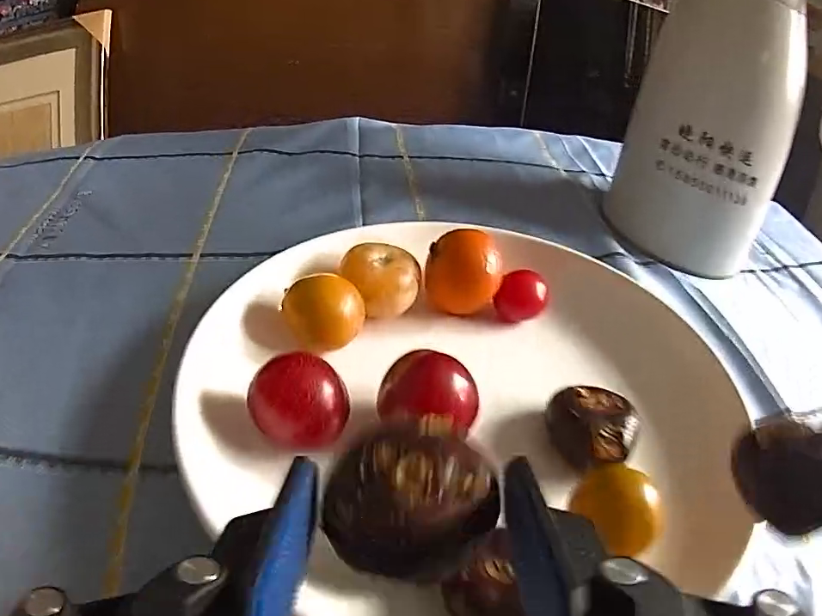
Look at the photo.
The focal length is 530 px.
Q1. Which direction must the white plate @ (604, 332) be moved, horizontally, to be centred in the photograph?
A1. left

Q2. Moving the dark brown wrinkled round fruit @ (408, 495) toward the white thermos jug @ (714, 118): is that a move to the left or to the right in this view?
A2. right

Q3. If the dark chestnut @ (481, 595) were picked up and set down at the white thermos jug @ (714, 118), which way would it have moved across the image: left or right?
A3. right

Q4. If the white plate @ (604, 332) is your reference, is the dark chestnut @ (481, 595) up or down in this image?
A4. down

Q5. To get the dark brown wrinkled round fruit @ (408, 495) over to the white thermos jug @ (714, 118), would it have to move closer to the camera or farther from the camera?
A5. farther

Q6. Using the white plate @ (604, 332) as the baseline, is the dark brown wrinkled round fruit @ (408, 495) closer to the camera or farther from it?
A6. closer

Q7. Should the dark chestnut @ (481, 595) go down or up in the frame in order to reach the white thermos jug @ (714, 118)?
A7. up

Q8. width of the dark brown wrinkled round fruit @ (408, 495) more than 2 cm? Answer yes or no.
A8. yes

